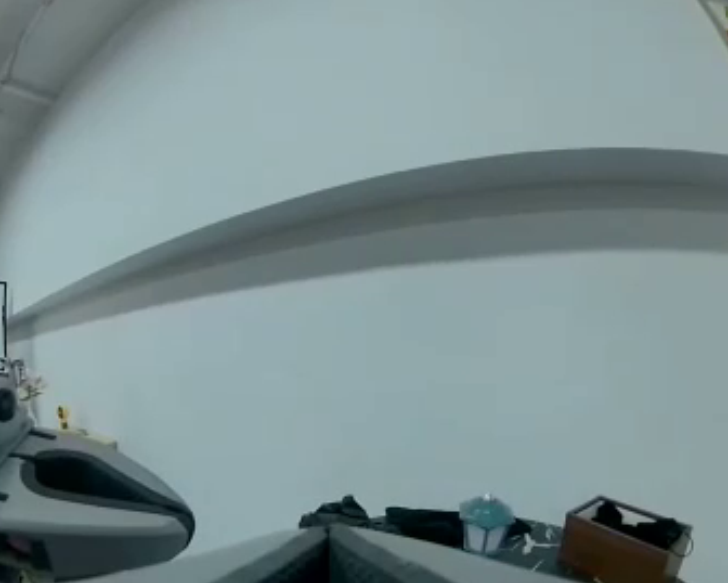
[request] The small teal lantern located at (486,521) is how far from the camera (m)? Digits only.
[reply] 0.349
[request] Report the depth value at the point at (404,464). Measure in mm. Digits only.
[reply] 732
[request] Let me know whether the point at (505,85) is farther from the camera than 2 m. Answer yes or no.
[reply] no
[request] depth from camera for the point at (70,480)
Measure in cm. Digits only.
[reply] 11.8
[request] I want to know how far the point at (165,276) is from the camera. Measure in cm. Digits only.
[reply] 112.9
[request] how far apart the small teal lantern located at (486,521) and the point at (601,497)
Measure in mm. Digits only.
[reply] 368
